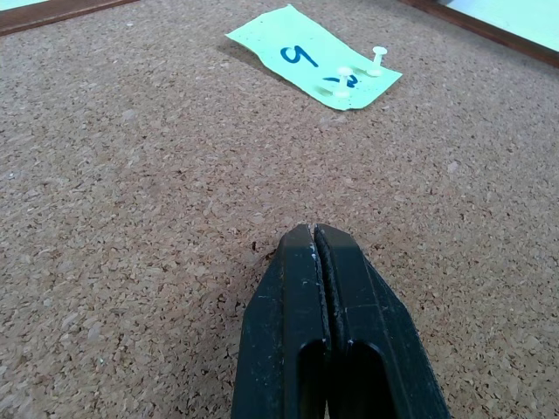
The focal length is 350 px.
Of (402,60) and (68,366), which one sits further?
(402,60)

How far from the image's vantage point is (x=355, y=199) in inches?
4.83

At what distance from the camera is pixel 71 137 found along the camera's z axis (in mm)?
122

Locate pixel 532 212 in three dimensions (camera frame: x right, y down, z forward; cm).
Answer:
(9.9, 0.1, 13.3)

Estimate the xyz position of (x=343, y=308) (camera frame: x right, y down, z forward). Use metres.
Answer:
(0.012, 0.018, 0.065)

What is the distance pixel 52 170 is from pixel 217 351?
0.081m

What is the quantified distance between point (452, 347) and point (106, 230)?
105mm

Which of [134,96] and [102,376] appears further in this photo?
[134,96]

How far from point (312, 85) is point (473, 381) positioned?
0.428ft

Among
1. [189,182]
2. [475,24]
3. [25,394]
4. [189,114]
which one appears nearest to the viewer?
[25,394]

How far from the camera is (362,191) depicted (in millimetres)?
125

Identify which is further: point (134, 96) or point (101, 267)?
point (134, 96)

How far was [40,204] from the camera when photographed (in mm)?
104

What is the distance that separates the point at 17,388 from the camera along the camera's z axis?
7.6 centimetres

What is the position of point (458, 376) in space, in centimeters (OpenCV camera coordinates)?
(4.8, 4.5, 9.2)

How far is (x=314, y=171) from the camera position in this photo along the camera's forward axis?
12.8 centimetres

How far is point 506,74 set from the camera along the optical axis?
0.646 feet

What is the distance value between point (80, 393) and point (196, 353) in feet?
0.087

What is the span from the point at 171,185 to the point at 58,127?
0.050 metres

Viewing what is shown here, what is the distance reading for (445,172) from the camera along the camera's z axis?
0.454ft

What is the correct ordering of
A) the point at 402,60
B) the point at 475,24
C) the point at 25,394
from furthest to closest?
the point at 475,24 → the point at 402,60 → the point at 25,394

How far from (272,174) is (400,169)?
0.167 feet

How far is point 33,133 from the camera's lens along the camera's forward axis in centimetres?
12.1
